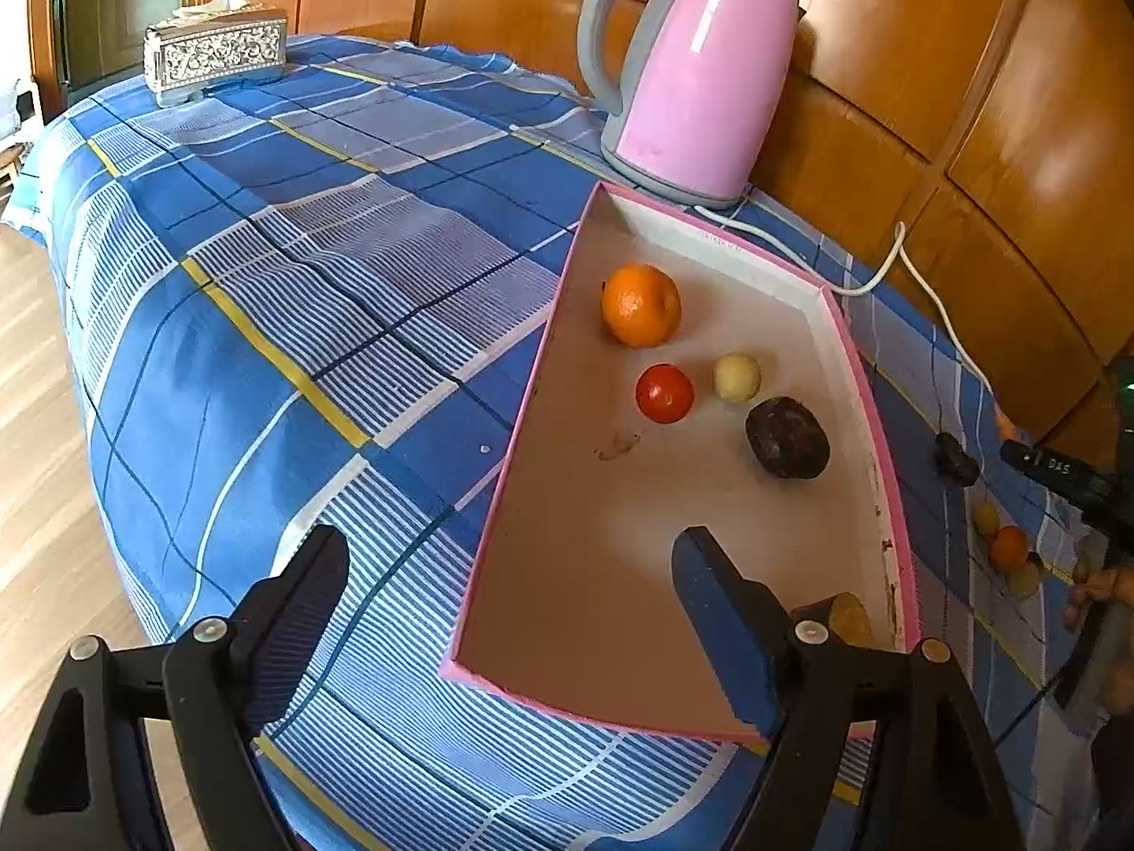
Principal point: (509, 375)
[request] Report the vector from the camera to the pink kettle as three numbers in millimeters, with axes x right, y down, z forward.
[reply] (152, -258, 294)
